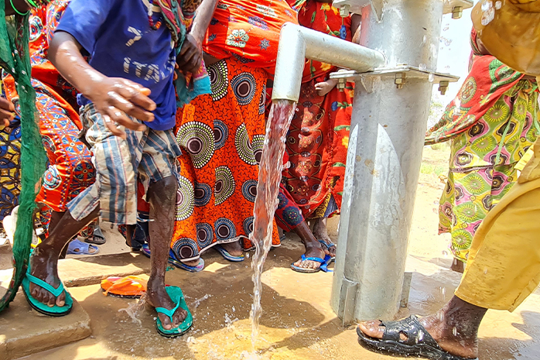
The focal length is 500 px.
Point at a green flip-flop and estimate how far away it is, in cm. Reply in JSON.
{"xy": [53, 293], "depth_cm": 118.6}
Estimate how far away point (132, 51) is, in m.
1.13
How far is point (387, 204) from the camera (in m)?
1.21
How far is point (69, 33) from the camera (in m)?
1.00
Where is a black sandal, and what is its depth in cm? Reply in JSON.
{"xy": [413, 343], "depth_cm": 113.8}
